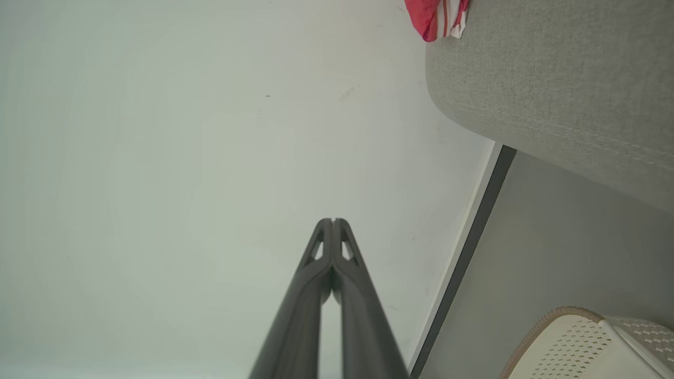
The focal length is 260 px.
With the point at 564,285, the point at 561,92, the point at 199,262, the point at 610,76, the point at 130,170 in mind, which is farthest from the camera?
the point at 199,262

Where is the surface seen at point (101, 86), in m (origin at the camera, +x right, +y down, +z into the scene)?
(-0.473, -0.248, 0.506)

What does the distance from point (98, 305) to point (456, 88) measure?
1086 millimetres

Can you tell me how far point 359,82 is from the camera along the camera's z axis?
536mm

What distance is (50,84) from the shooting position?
49.3 centimetres

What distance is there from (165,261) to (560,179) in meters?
0.978

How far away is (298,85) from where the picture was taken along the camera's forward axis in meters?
0.534

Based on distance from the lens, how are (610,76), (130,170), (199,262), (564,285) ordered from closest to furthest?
1. (610,76)
2. (564,285)
3. (130,170)
4. (199,262)

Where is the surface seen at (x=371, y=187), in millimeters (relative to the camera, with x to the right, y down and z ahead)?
(94, -52, 644)

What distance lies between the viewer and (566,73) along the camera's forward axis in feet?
0.529

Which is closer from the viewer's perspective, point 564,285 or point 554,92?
point 554,92

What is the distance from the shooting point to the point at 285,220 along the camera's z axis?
674mm

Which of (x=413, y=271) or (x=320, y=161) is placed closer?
(x=320, y=161)

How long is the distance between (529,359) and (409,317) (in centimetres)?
49.0

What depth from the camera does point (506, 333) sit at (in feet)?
2.046

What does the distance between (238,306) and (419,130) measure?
72.4cm

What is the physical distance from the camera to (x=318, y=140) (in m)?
0.587

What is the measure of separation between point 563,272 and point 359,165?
0.478m

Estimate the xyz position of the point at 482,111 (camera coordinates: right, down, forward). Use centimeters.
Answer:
(16.1, -10.5, 27.3)

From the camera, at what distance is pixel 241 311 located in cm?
80.8

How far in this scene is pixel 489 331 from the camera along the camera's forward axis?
683 mm

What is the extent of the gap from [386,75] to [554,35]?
0.405m

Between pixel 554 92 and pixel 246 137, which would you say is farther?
pixel 246 137
